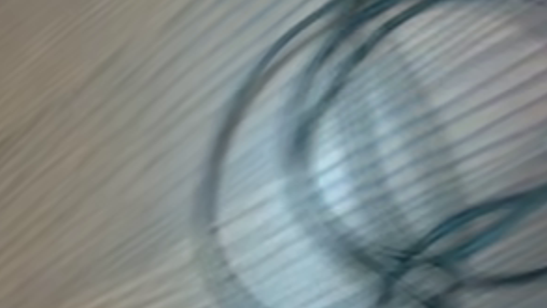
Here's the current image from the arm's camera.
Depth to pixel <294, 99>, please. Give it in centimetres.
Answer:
About 34.0 centimetres from the camera.
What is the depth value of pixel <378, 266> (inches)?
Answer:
Around 12.8 inches.
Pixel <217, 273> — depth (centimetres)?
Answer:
Looks like 34.3 centimetres.
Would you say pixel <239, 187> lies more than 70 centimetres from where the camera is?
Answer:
no
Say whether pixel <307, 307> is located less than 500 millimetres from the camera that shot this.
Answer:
yes
